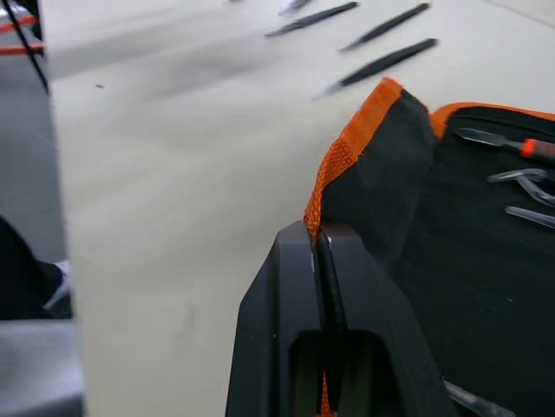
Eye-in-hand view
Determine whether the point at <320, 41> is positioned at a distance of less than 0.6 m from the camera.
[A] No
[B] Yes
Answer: [B] Yes
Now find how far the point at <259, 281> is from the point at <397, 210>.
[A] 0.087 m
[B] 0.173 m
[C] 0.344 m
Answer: [A] 0.087 m
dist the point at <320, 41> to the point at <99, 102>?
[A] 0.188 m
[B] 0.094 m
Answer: [A] 0.188 m
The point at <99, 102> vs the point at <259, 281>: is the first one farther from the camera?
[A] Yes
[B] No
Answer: [A] Yes
